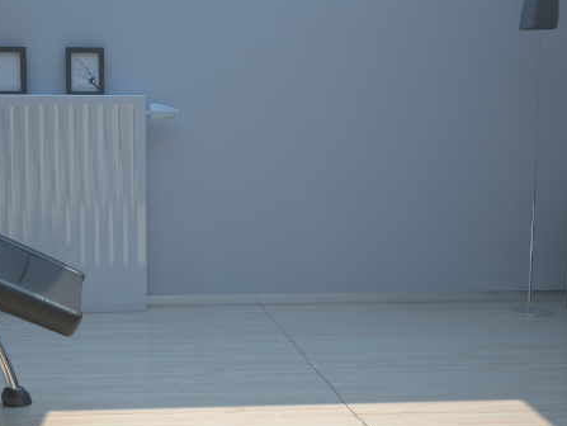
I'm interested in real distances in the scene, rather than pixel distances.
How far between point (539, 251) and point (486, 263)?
22 cm

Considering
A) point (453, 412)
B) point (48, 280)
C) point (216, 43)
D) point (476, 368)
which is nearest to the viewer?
point (48, 280)

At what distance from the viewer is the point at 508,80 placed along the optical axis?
444 cm

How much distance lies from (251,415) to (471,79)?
212cm

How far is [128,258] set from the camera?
4129 mm

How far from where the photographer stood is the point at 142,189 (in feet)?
13.5

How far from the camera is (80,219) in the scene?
4.09 m

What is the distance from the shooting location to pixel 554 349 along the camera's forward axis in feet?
11.7

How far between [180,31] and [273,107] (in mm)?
449

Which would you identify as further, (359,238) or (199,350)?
(359,238)

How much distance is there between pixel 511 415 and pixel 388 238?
1.70m

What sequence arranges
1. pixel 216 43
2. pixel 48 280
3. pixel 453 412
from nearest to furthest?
pixel 48 280, pixel 453 412, pixel 216 43

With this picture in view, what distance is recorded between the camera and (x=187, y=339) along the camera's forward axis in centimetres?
365

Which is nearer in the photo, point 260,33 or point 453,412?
point 453,412

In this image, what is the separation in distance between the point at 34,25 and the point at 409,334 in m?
1.76

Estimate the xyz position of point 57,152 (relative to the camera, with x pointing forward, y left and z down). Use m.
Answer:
(4.06, 0.82, -0.22)

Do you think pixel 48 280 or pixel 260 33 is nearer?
pixel 48 280

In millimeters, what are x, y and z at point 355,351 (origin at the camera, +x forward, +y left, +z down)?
(3491, -223, 431)

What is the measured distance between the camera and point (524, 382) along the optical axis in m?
3.12

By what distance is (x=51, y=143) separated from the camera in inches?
159

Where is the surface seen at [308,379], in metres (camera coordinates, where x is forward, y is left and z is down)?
(3.11, -0.07, 0.46)

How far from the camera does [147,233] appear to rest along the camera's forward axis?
4.26 m

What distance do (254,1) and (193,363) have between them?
5.14ft
